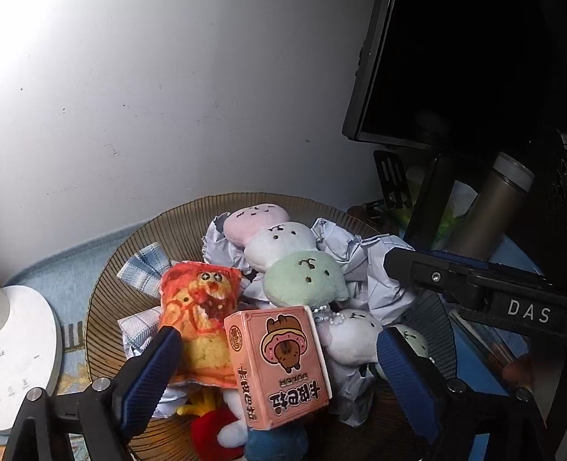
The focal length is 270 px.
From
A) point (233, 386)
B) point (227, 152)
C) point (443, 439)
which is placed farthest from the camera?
point (227, 152)

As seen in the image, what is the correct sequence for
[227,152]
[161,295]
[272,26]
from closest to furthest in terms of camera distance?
[161,295], [272,26], [227,152]

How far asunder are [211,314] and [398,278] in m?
0.107

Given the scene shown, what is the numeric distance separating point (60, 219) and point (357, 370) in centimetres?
29.8

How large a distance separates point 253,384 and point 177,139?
22.5cm

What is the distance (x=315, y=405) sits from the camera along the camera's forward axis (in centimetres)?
11.3

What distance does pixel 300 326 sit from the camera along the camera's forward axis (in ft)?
0.423

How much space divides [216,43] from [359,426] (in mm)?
336

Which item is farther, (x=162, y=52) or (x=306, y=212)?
(x=306, y=212)

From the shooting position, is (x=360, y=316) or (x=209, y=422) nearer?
(x=209, y=422)

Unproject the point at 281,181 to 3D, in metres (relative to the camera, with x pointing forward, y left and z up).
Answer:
(0.339, 0.002, 0.063)

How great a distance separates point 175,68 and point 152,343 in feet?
0.723

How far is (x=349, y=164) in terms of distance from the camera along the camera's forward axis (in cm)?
38.3

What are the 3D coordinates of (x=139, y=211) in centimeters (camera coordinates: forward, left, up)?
(25.6, 15.3, 2.3)

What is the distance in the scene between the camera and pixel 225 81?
225 mm

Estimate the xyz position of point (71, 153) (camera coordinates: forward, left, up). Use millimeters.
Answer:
(179, 190, 76)

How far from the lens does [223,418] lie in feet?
0.414

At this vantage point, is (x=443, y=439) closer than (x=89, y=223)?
Yes

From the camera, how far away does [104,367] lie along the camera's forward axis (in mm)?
115

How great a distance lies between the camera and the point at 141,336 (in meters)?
0.127

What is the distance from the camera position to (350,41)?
0.255 m

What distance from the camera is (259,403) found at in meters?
0.098

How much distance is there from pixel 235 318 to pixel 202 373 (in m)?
0.034
